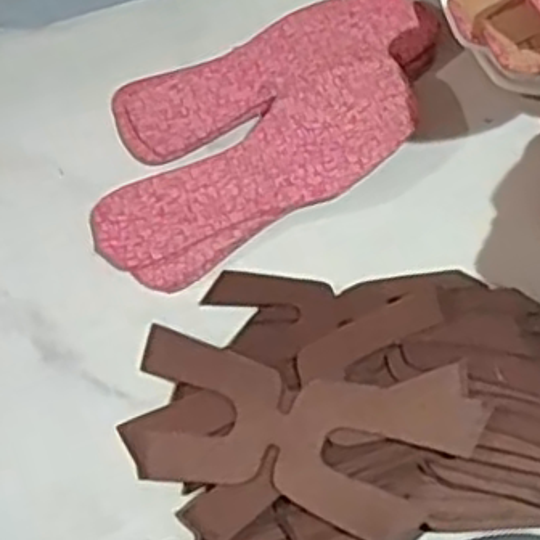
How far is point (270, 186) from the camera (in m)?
0.62
